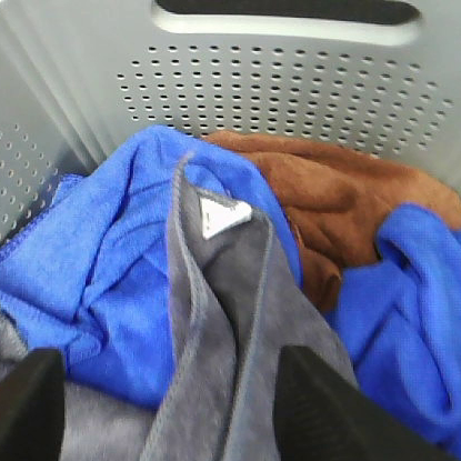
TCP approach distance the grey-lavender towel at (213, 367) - 8.8 centimeters.
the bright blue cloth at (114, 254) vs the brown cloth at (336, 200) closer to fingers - The bright blue cloth.
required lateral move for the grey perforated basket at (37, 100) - Left.
